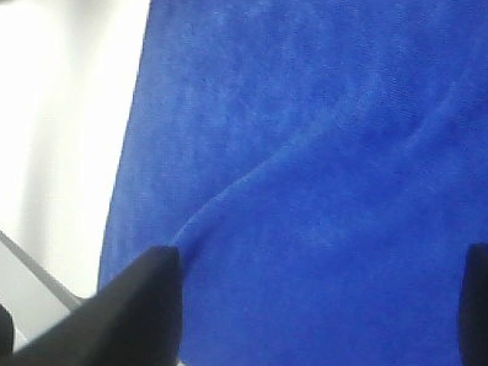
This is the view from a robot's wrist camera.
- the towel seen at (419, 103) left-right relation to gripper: right
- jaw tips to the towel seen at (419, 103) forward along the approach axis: 187mm
